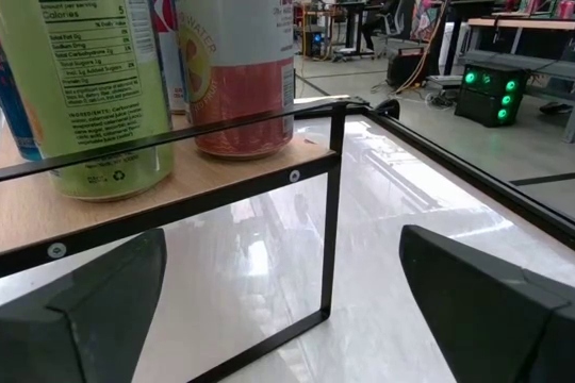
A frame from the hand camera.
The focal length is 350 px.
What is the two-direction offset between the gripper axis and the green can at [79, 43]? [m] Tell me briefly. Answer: Translate 0.080 meters left and 0.063 meters up.
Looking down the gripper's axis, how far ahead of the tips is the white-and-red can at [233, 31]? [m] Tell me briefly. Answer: Looks like 0.093 meters.
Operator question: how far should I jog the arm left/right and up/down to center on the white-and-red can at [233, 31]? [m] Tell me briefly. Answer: That's 0.019 meters left and 0.070 meters up.
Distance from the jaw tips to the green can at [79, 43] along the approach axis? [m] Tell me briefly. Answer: 0.055 meters in the pointing direction.
